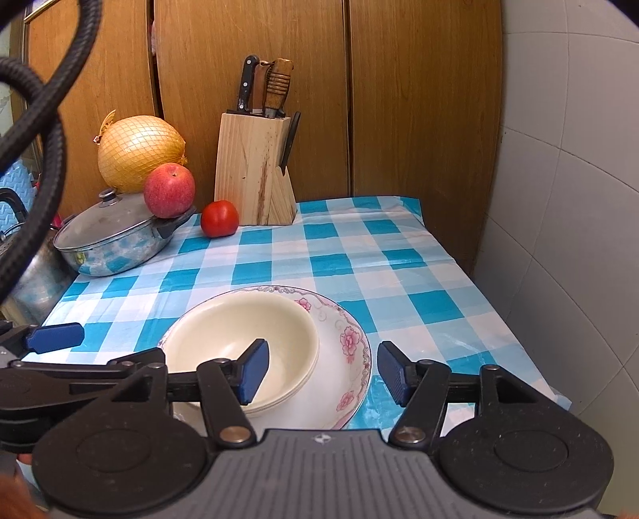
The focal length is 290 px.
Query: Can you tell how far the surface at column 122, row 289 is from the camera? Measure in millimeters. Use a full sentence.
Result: Along the camera's viewing axis, the surface at column 122, row 289 is 397 millimeters out.
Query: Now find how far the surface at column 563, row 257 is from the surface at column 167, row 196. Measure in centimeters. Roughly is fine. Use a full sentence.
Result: The segment joining the surface at column 167, row 196 and the surface at column 563, row 257 has a length of 72 centimeters.
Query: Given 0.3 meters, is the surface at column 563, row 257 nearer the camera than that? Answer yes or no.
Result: no
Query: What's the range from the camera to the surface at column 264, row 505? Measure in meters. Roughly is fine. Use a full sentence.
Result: The distance from the camera to the surface at column 264, row 505 is 0.04 meters.
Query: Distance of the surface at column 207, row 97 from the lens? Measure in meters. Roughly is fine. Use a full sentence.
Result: The estimated depth of the surface at column 207, row 97 from the camera is 0.47 meters.
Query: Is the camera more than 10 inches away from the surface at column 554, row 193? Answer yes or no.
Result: yes
